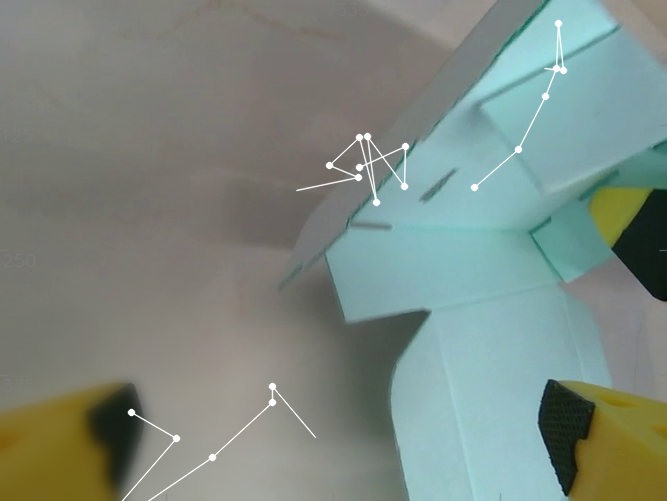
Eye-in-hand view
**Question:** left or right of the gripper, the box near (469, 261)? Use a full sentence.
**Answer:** Relative to the end effector, the box near (469, 261) falls on the right.

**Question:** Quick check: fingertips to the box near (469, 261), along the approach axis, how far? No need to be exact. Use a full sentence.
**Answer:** Measured along the approach axis, the fingertips are short of the box near (469, 261) by 112 millimetres.

